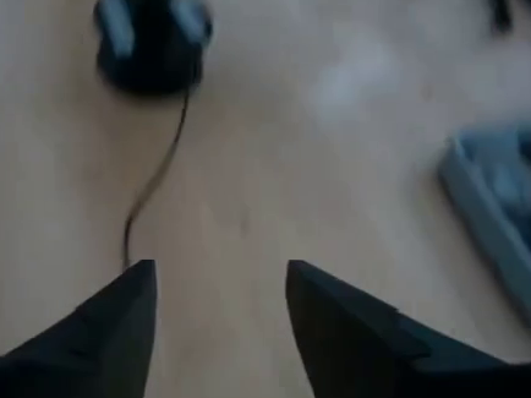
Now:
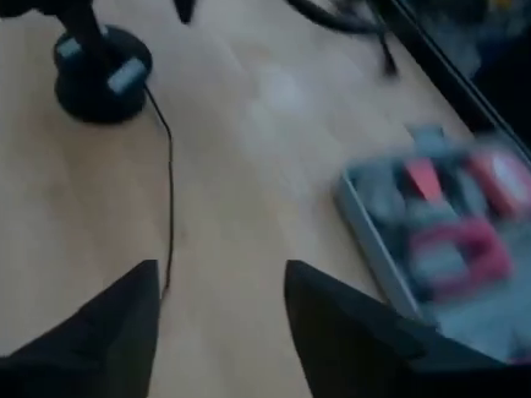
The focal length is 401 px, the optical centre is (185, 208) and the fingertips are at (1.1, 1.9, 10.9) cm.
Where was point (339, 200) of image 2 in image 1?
[447, 179]
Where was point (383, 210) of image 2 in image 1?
[509, 191]
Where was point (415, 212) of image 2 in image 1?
out of view
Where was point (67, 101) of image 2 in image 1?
[110, 69]
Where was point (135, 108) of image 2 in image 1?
[191, 80]
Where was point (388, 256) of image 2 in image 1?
[521, 250]
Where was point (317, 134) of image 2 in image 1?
[413, 100]
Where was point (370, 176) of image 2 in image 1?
[489, 150]
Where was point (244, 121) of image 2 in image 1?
[320, 88]
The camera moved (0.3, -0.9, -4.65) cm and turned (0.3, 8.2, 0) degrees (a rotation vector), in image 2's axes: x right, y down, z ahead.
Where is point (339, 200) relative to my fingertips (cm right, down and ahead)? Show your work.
In image 1: (447, 179)
Lens distortion: small
With the camera's turn undone = (447, 179) rotated by (-0.3, -8.2, 0) degrees = (372, 183)
Parallax in x = 372 − 339 = 33 px
Pixels from centre = 372 − 185 = 187 px
Depth = (focal length × move right − pixels from centre × move ahead) / parallax = (401 × 0.3 − 187 × (-4.65)) / 33 = (120.3 − (-869.55)) / 33 = 989.85 / 33 = 30.0 cm
Right of the camera = (x − centre x) × depth / focal length = (339 − 185) × 30.0 / 401 = 11.5 cm
Down from the camera = (y − centre y) × depth / focal length = (200 − 208) × 30.0 / 401 = -0.6 cm
Offset = (right, down, depth) − fingertips = (11.5, -0.6, 30.0) − (1.1, 1.9, 10.9) = (10.4, -2.5, 19.1) cm
Between the fingers? no
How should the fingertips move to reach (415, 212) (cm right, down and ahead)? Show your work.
In image 1: out of view, so can't triangulate
Depth ≈ 29.5 cm
Right of the camera ≈ 17.1 cm
Down from the camera ≈ 0.3 cm
Offset = (right, down, depth) − fingertips = (17.1, 0.3, 29.5) − (1.1, 1.9, 10.9) = (16.0, -1.6, 18.6) cm
Between the fingers? no
